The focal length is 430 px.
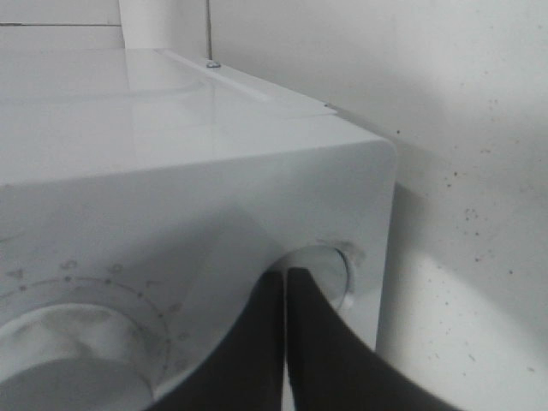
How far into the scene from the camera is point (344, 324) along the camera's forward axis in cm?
8.8

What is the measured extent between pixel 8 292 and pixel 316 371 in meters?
0.064

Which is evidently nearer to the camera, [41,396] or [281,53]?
[41,396]

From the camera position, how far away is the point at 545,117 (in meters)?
0.099

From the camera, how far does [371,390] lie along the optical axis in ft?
0.213

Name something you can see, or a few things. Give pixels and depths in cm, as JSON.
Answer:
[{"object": "larger dial", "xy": [68, 360], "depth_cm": 8.3}]

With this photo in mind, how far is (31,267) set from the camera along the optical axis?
3.51 inches

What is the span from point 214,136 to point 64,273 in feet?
0.164

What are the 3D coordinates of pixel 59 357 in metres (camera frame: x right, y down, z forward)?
(-0.041, 0.032, 0.083)

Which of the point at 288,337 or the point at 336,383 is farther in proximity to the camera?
the point at 288,337

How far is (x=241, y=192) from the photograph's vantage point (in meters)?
0.104

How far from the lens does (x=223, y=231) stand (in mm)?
105

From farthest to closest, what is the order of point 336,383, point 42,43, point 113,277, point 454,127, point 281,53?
point 42,43 > point 281,53 > point 454,127 > point 113,277 > point 336,383

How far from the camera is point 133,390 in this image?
0.090 meters

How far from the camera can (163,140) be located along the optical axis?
0.112 metres

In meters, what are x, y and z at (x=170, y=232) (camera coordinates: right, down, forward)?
(-0.024, 0.010, 0.099)

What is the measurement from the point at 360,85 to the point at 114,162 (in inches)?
3.99

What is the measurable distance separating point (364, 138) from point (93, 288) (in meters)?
0.078
